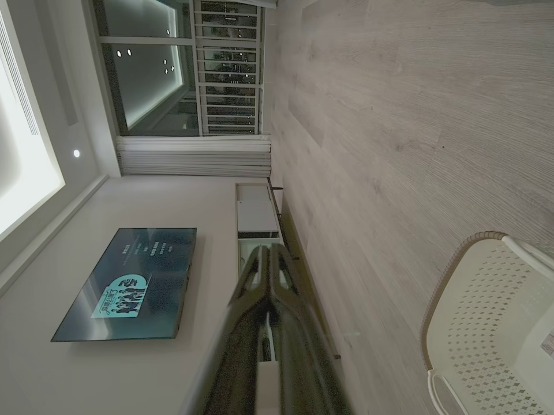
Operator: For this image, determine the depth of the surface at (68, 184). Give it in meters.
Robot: Roughly 3.239 m
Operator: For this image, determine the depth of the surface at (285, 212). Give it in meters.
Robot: Roughly 2.965 m
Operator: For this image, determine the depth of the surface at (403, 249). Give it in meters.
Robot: Roughly 0.886 m
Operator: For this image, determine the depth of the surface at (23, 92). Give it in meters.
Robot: Roughly 2.835 m
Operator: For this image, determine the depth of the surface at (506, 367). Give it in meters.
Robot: Roughly 0.499 m
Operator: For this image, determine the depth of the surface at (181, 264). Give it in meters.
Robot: Roughly 2.178 m
